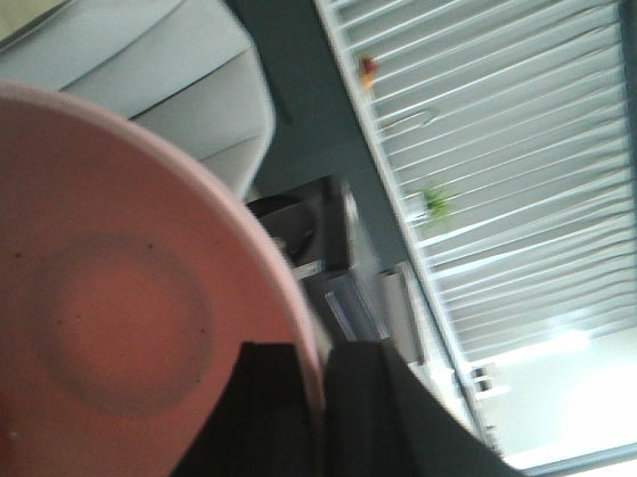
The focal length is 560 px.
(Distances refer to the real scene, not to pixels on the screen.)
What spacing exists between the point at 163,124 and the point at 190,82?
3.83 inches

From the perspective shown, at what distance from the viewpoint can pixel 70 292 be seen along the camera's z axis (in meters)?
0.161

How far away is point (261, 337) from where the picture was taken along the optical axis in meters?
0.143

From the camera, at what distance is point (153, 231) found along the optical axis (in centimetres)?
14.9

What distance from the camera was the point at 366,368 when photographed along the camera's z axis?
0.341 ft

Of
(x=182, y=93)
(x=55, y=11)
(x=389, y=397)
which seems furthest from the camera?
(x=182, y=93)

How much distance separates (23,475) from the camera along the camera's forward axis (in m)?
0.158

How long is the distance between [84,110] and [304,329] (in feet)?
0.207

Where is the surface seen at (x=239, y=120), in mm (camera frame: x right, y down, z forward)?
(-157, -236, 1112)

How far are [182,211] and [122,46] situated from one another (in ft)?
3.072

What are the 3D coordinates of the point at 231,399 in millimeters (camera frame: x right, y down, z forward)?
(-14, 27, 93)

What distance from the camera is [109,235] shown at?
153 mm

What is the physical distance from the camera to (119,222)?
5.90 inches

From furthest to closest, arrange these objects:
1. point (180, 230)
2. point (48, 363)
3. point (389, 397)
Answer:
point (48, 363)
point (180, 230)
point (389, 397)

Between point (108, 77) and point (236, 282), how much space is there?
969 millimetres

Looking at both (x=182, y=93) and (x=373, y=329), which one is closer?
(x=182, y=93)

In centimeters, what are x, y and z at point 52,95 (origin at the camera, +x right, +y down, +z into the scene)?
(-5.5, -3.0, 11.5)

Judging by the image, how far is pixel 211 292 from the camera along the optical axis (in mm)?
152

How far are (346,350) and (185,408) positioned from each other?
0.240ft

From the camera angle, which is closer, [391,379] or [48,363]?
[391,379]

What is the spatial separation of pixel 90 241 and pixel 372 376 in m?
0.093

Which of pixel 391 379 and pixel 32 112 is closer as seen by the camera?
pixel 391 379

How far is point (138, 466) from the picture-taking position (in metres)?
0.160
